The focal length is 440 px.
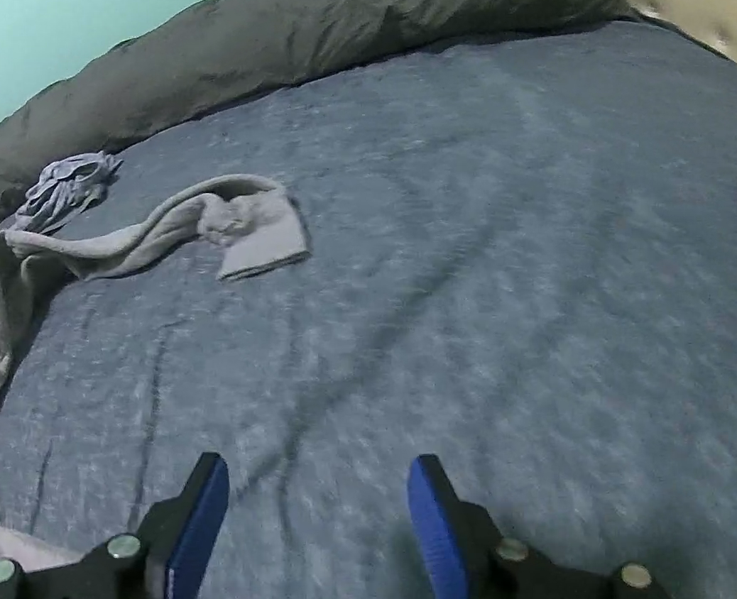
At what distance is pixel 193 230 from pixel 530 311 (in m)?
0.325

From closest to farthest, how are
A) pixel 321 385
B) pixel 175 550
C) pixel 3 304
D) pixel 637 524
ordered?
pixel 175 550
pixel 637 524
pixel 321 385
pixel 3 304

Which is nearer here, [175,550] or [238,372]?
[175,550]

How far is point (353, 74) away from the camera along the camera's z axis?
25.70 inches

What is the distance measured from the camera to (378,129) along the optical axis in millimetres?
494

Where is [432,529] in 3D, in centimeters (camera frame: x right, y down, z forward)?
(1.6, 5.1, 8.8)

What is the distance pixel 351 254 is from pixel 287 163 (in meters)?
0.203

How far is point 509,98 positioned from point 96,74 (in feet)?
2.405

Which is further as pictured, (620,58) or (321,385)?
(620,58)

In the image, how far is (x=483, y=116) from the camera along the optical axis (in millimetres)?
466

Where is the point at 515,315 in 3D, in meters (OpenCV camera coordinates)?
(0.094, 0.008, 0.269)

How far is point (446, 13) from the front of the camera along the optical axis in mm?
598

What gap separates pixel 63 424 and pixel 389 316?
10.81 inches

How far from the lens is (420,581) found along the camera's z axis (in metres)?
0.175

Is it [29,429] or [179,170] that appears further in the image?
[179,170]

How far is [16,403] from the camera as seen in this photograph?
31.0 cm

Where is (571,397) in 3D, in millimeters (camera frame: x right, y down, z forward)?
(116, 51, 223)

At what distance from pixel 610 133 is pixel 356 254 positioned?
0.314m

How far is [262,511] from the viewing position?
0.213 m

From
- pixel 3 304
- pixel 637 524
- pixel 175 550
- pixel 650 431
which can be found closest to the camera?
pixel 175 550

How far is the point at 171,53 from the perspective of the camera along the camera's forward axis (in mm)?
637

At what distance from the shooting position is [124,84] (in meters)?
0.630

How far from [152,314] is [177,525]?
31.7 cm
